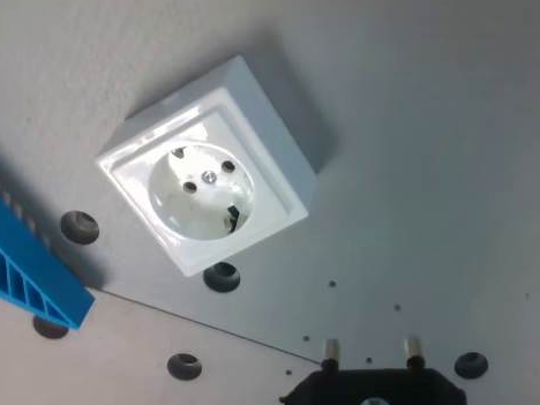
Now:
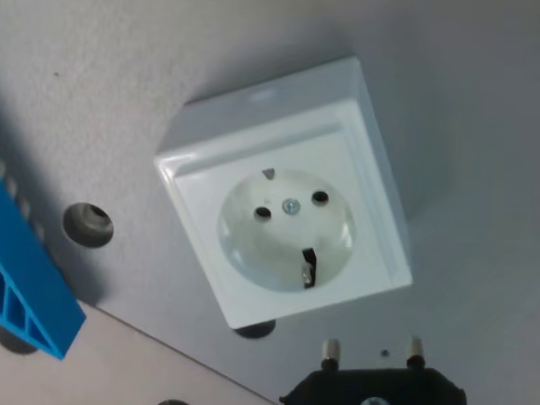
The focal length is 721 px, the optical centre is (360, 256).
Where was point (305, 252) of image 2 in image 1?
[229, 209]
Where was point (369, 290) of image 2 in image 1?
[275, 225]
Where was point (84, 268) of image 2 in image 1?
[85, 261]
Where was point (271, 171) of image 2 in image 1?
[179, 151]
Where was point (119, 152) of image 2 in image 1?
[87, 167]
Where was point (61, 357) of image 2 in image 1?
[77, 327]
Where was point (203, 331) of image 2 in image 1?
[186, 294]
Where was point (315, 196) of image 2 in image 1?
[224, 166]
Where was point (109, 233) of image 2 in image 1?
[97, 231]
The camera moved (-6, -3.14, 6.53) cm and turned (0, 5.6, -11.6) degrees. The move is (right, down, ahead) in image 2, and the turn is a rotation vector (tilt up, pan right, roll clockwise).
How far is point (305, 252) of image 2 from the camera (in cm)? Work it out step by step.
In image 1: (229, 209)
Lens distortion: small
Corrected for the turn = (229, 209) rotated by (0, -5.6, 11.6) degrees = (168, 175)
Disparity in x = 168 − 305 = -137 px
Pixels from centre = 168 − 360 = -192 px
Depth = (focal length × move right − pixels from centre × move ahead) / disparity = (721 × (-6) − (-192) × 6.53) / (-137) = (-4326 − (-1253.76)) / (-137) = -3072.24 / (-137) = 22.4 cm
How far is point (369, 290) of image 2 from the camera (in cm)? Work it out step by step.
In image 1: (275, 225)
Lens distortion: small
Corrected for the turn = (275, 225) rotated by (0, -5.6, 11.6) degrees = (211, 201)
Disparity in x = 211 − 369 = -158 px
Pixels from centre = 211 − 360 = -149 px
Depth = (focal length × move right − pixels from centre × move ahead) / disparity = (721 × (-6) − (-149) × 6.53) / (-158) = (-4326 − (-972.97)) / (-158) = -3353.03 / (-158) = 21.2 cm
